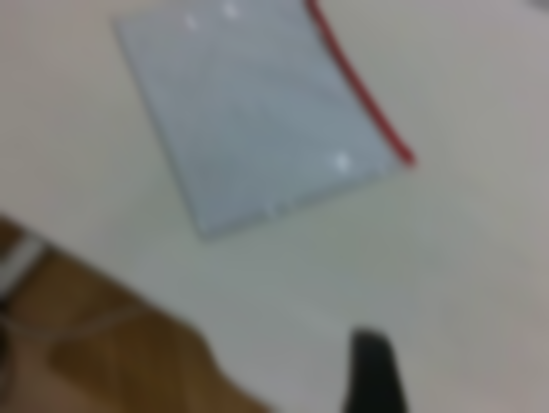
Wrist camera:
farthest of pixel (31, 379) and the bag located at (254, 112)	pixel (31, 379)
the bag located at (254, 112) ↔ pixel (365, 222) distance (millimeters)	177
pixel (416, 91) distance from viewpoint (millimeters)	640
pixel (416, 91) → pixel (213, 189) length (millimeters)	263
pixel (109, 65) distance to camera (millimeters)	646
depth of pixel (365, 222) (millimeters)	551
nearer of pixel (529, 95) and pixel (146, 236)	pixel (146, 236)
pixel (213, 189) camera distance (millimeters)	564
